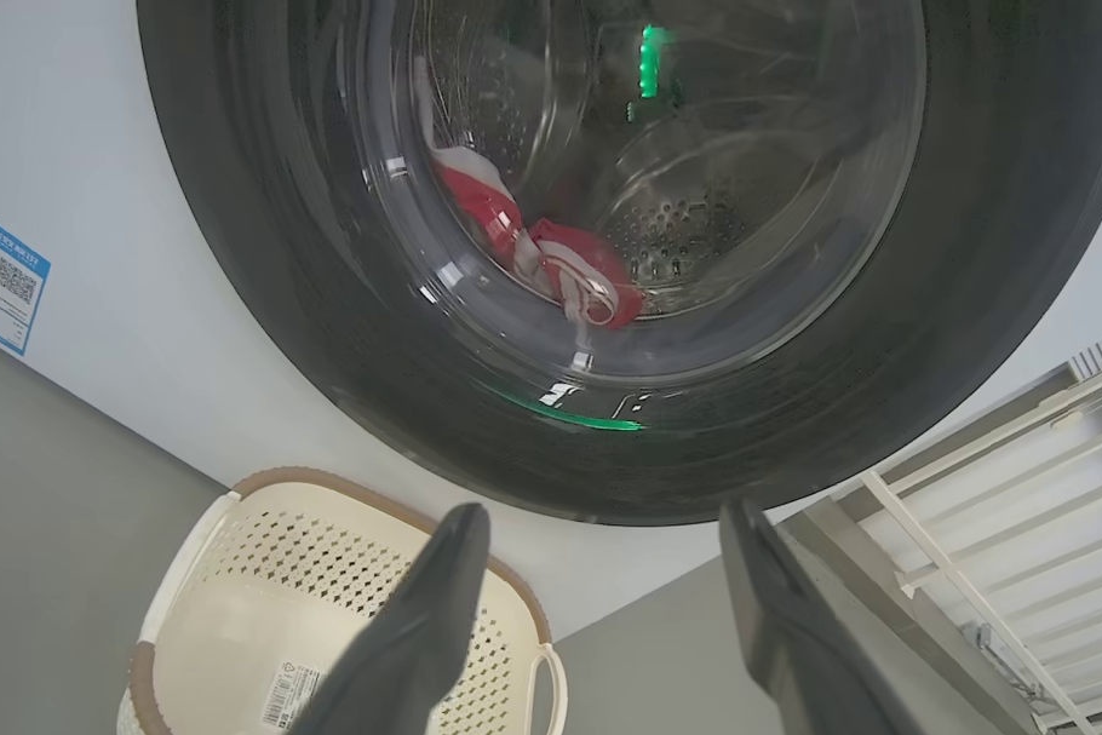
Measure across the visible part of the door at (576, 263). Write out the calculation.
True size ≈ 47.3 cm
Edges: (219, 263), (1078, 263)
Apparent size = 1078 - 219 = 859 px
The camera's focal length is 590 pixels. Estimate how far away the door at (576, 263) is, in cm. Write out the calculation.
Depth = focal length * true size / apparent size = 590 * 47.3 / 859 = 32.5 cm
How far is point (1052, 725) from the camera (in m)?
1.168
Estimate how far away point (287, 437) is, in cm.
47.1
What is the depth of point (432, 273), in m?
0.384
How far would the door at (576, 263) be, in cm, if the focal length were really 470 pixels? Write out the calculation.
Depth = focal length * true size / apparent size = 470 * 47.3 / 859 = 25.9 cm
